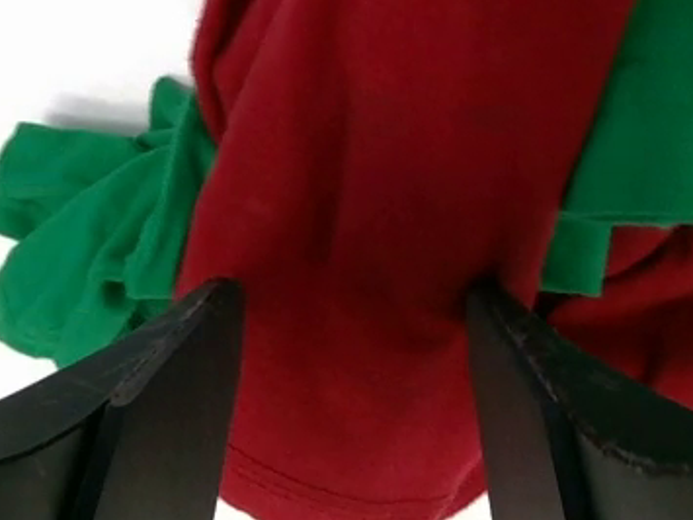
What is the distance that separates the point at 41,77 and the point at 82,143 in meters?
0.032

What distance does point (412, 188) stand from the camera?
0.129 m

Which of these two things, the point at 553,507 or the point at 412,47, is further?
the point at 412,47

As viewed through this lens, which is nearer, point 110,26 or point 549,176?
point 549,176

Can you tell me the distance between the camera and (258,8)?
152 millimetres

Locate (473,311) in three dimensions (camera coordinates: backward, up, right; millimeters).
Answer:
(-136, -9, 23)

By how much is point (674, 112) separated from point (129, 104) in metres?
0.153

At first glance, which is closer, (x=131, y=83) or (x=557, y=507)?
(x=557, y=507)

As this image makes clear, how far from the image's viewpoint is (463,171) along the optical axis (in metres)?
0.124

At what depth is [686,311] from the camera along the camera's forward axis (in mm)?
157

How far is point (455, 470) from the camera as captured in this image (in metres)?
0.167

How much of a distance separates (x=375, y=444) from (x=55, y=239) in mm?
96

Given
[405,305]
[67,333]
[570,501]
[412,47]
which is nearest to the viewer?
[570,501]

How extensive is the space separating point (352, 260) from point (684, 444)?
7.9 centimetres

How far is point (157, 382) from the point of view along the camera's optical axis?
9.9 cm

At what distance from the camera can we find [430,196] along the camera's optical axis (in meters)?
0.128

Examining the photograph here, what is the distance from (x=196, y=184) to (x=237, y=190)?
0.032 metres

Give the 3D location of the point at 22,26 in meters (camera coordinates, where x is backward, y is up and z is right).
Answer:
(-0.215, 0.066, -0.092)

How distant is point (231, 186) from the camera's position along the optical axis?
145mm

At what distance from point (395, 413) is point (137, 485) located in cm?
7.2

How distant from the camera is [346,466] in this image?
166mm

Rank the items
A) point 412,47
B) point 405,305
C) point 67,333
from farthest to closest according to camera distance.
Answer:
point 67,333 > point 405,305 > point 412,47

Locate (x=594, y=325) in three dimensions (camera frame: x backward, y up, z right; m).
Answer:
(-0.163, -0.014, 0.053)
